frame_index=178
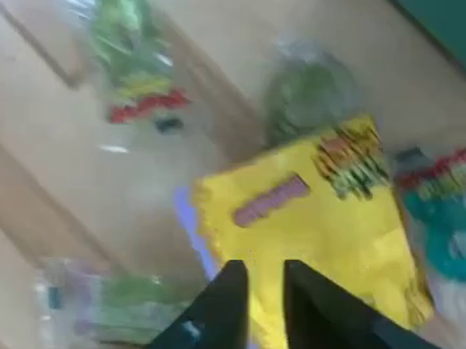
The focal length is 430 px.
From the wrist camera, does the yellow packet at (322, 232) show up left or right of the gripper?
I'm going with right.
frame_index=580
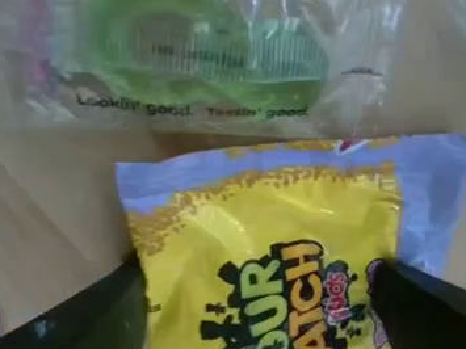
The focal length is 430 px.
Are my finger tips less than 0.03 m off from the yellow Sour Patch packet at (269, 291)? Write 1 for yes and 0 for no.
1
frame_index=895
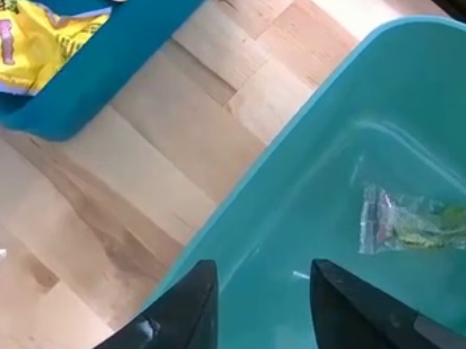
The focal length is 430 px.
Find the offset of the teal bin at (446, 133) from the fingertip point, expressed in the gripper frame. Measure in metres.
Estimate: 0.101 m right, 0.015 m up and 0.128 m forward.
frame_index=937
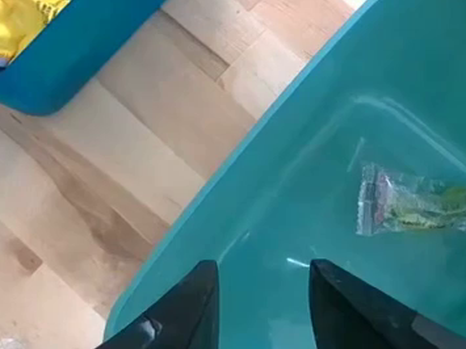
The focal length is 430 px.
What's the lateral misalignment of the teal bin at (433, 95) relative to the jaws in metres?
Approximately 0.089 m right.
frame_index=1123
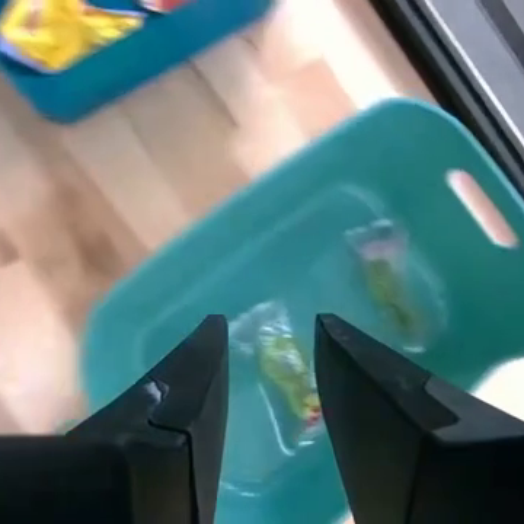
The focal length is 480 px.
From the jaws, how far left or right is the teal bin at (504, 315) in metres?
It comes to 0.129 m right.
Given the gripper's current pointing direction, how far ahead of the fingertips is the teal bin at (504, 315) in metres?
0.125 m or so.
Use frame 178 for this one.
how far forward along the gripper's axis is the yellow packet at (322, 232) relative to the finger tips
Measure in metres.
About 0.017 m, forward only.
